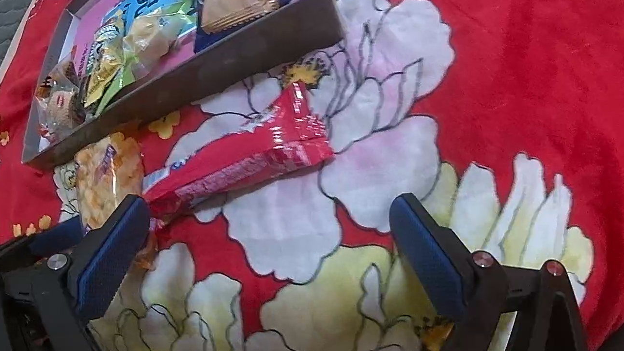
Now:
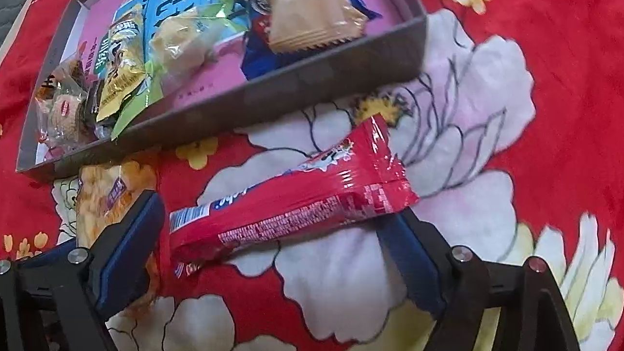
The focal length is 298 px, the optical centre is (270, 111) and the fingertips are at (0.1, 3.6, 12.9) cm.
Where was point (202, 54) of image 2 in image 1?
[166, 45]
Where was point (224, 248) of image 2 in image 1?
[182, 202]
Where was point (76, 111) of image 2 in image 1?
[69, 103]
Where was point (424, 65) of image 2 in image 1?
[343, 31]
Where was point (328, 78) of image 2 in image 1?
[261, 51]
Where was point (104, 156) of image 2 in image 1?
[94, 136]
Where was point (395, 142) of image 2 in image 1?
[318, 99]
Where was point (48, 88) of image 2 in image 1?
[46, 88]
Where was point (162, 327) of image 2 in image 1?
[141, 277]
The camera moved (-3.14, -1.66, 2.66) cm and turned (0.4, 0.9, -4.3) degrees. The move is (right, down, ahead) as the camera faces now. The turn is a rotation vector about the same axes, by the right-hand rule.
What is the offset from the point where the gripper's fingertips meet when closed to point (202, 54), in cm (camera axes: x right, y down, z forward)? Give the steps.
Same point in image 1: (166, 45)
Lens distortion: too large to triangulate
Estimated depth ≈ 16.2 cm
Right of the camera = (x - centre x) * depth / focal length = (202 - 270) * 16.2 / 298 = -3.7 cm
Down from the camera = (y - centre y) * depth / focal length = (54 - 111) * 16.2 / 298 = -3.1 cm
From the fingertips = (right, down, depth) - fingertips = (-3.7, -3.1, 16.2) - (0.1, 3.6, 12.9) = (-3.8, -6.7, 3.3) cm
Between the fingers? no
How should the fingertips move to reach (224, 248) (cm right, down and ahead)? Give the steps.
Same point in image 1: (182, 202)
Lens distortion: too large to triangulate
Estimated depth ≈ 11.3 cm
Right of the camera ≈ -1.9 cm
Down from the camera ≈ 5.7 cm
From the fingertips = (right, down, depth) - fingertips = (-1.9, 5.7, 11.3) - (0.1, 3.6, 12.9) = (-2.0, 2.1, -1.6) cm
Between the fingers? maybe
